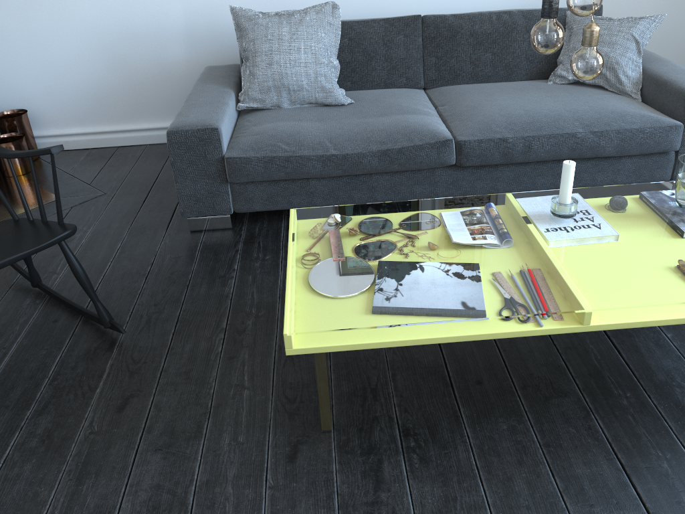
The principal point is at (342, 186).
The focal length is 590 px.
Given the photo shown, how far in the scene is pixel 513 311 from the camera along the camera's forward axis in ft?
35.5

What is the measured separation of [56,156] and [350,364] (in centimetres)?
251

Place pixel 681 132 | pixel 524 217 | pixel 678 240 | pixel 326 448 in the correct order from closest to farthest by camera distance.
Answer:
1. pixel 326 448
2. pixel 681 132
3. pixel 678 240
4. pixel 524 217

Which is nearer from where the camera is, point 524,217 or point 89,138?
point 89,138

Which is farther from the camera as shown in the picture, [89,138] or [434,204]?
[434,204]

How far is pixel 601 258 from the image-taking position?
10.9 meters

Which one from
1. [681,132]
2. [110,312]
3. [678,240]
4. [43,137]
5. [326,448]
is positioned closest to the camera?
[326,448]

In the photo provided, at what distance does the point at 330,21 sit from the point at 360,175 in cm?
83

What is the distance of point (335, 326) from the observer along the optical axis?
36.6 feet

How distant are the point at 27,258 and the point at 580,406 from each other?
188 centimetres

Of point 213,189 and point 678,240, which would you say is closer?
point 213,189

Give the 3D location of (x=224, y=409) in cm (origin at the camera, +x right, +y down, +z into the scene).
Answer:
(-33, 63, 166)

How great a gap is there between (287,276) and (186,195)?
1095 mm

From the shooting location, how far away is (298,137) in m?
2.49

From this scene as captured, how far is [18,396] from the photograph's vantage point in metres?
1.75

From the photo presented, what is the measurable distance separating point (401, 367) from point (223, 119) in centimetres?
127

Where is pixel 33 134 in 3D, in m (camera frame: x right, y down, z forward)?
(-1.80, -0.30, 3.43)

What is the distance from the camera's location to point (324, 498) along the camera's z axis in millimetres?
1396

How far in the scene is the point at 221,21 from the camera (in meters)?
3.30

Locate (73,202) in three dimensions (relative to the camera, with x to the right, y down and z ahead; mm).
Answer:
(-1329, 77, 2907)

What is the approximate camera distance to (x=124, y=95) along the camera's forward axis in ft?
11.3

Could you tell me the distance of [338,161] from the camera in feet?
7.95

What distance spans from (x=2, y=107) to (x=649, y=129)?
11.2ft
